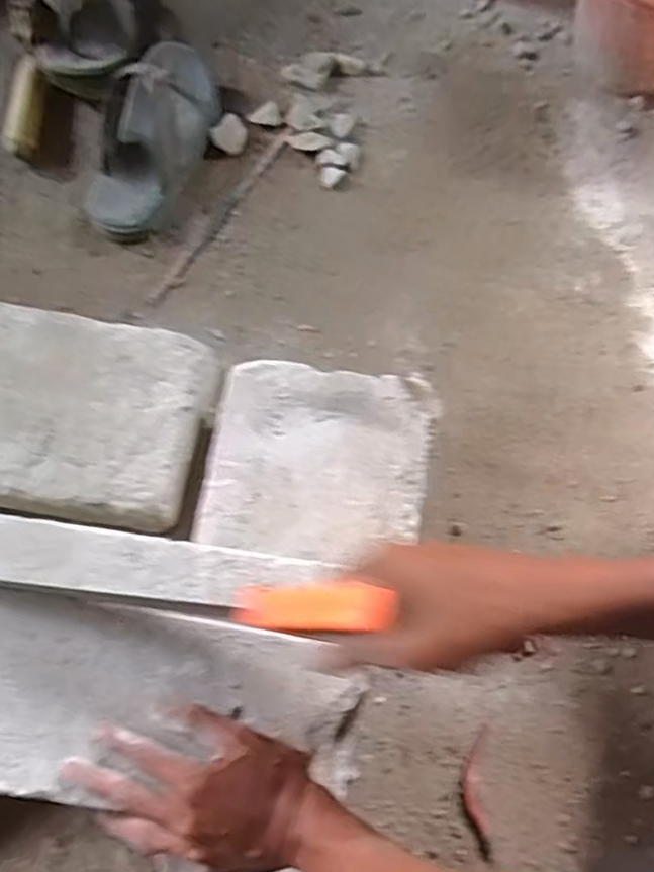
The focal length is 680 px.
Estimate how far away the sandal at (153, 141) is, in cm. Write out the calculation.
Edge pixels: (188, 44), (106, 235)
Physical span: about 24.6 cm
Span in pixels = sqrt((188 - 106)^2 + (235 - 44)^2) = 208 px
Depth = focal length * physical span / span in pixels = 680 * 24.6 / 208 = 80.4 cm
